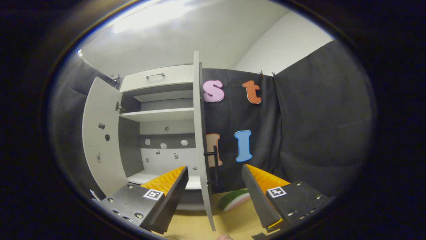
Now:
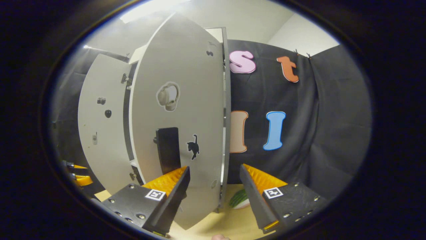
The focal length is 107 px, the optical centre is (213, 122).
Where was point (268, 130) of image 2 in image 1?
[237, 146]
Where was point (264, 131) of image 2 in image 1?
[234, 147]
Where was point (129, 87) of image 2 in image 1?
[122, 114]
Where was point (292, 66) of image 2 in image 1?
[255, 88]
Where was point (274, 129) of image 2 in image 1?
[243, 144]
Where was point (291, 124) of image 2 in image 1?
[257, 139]
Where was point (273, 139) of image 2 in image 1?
[243, 152]
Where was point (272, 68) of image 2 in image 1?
[238, 94]
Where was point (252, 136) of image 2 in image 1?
[225, 152]
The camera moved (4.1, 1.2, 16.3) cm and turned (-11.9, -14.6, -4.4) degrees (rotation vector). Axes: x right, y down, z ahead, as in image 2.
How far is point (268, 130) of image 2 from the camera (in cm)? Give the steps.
Same point in image 1: (237, 146)
Lens distortion: too large to triangulate
Estimated depth ≈ 68.1 cm
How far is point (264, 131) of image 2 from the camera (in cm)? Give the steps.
Same point in image 1: (234, 147)
Lens distortion: small
With the camera's turn undone = (234, 147) rotated by (11.9, 14.6, 4.4) degrees = (262, 128)
Shift in y = 128 - 131 = -3 px, too small to triangulate
Estimated depth ≈ 68.5 cm
